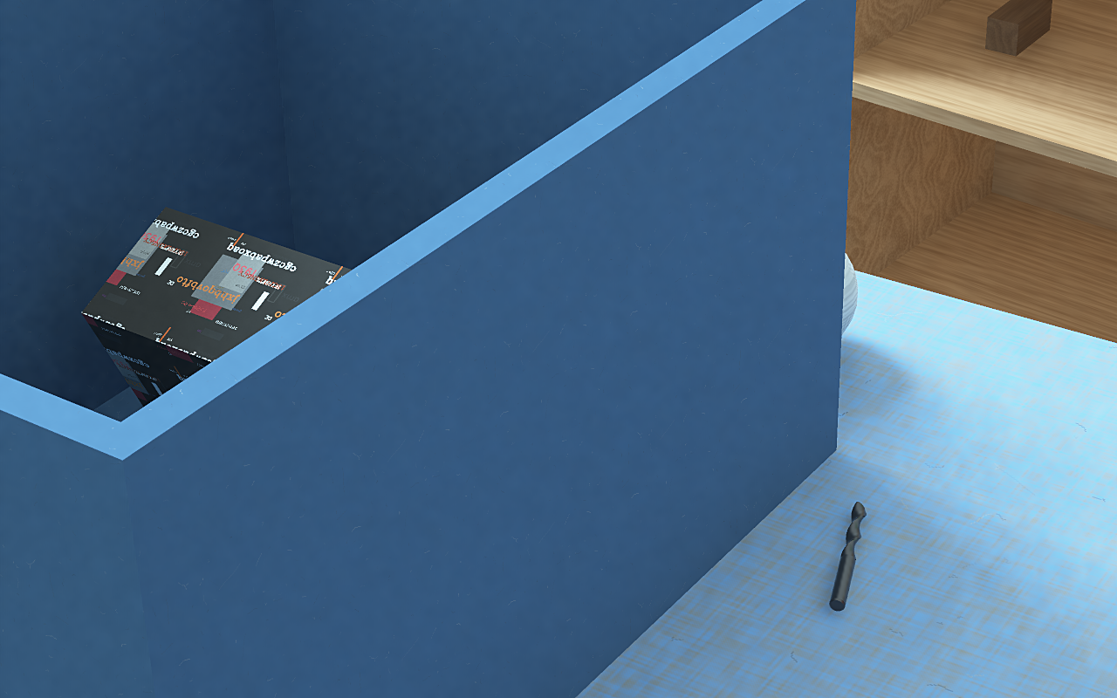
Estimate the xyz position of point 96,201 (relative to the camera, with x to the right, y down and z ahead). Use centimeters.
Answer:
(-19.6, -6.3, 103.1)

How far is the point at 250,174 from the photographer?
111.2 cm

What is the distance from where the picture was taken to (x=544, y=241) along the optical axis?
2.579ft

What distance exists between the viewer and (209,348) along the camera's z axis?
94.4 cm

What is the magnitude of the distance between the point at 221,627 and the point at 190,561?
3.0cm

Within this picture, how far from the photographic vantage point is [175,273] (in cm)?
97.4

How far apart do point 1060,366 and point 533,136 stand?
26.0 centimetres

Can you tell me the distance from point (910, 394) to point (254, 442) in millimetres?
452

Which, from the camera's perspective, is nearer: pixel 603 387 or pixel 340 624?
pixel 340 624

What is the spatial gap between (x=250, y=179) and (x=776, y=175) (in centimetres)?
30.1

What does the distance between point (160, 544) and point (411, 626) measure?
0.14 metres

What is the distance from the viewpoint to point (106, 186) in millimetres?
1033

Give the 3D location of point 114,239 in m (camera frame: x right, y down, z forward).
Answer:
(-0.191, -0.047, 1.047)

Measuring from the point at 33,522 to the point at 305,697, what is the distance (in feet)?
0.37

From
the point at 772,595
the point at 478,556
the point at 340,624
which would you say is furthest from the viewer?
the point at 772,595

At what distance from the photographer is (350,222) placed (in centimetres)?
112.6

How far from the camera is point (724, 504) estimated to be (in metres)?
0.96

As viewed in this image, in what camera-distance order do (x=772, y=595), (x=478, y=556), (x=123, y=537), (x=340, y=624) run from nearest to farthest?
(x=123, y=537) → (x=340, y=624) → (x=478, y=556) → (x=772, y=595)

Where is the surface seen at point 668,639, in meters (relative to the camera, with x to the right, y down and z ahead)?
(0.042, 0.111, 0.924)

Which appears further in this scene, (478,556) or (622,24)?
(622,24)

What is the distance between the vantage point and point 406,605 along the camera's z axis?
2.556ft

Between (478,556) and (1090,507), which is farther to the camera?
(1090,507)

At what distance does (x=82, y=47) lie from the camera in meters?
1.00
